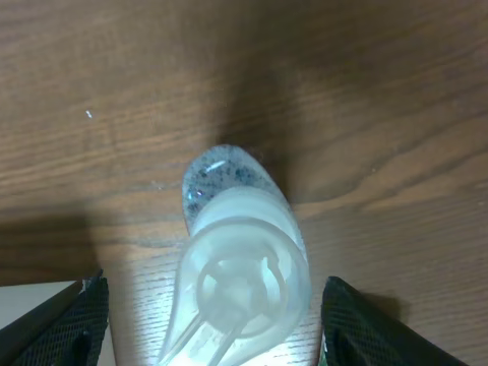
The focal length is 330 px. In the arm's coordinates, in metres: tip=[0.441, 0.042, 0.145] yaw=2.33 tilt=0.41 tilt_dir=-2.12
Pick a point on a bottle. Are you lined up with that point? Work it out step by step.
Bottle: at (242, 288)
Where the gripper would land: (210, 302)
Error right in the image ≈ 0.010 m
Error up in the image ≈ 0.008 m
Image right, in the arm's axes = (cos(yaw), sin(yaw)) = (cos(2.33), sin(2.33)) = (-0.688, 0.725)
Image up, in the arm's axes = (-sin(yaw), cos(yaw)) = (-0.725, -0.688)
Move = error right × image right + error up × image up = 0.010 × (-0.688, 0.725) + 0.008 × (-0.725, -0.688) = (-0.013, 0.002) m
New position = tip + move = (0.441, 0.042) + (-0.013, 0.002) = (0.428, 0.044) m
Distance to move = √((-0.013)² + 0.002²) = 0.013 m
Lined up (within 0.02 m)? 0.013 < 0.02, so yes
